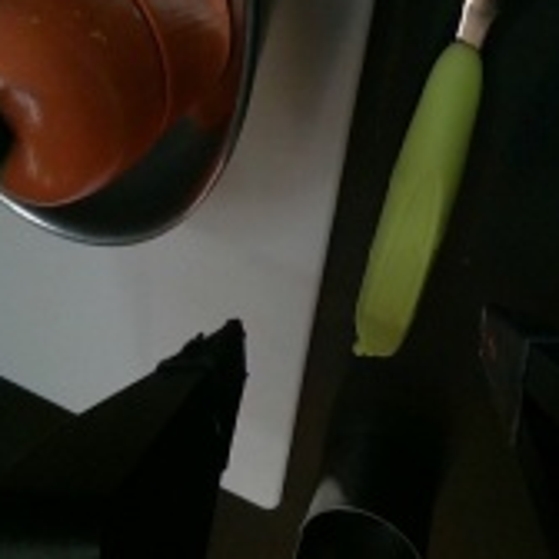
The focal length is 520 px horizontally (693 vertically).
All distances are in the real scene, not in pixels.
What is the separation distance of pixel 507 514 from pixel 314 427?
0.09 metres

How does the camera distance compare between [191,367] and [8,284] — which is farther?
[8,284]

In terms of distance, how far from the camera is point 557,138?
0.500 feet

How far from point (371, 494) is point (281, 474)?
6.4 centimetres

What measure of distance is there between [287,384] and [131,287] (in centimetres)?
7.5

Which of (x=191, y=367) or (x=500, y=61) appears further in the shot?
(x=500, y=61)

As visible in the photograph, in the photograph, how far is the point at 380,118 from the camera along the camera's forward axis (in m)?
0.17

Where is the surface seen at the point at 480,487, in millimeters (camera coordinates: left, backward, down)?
(-88, -221, 68)

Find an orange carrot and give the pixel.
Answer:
(104,58)

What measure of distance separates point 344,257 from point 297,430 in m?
0.08

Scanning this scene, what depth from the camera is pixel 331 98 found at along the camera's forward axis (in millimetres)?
170

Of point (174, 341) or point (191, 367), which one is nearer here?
point (191, 367)

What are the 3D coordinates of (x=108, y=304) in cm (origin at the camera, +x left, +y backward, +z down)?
(7.6, -24.3, 0.8)

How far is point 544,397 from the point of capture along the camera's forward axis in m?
0.11

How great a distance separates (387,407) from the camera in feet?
0.72

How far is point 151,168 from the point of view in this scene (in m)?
0.16

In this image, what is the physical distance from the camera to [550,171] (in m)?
0.16

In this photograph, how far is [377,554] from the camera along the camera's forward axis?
0.772 feet
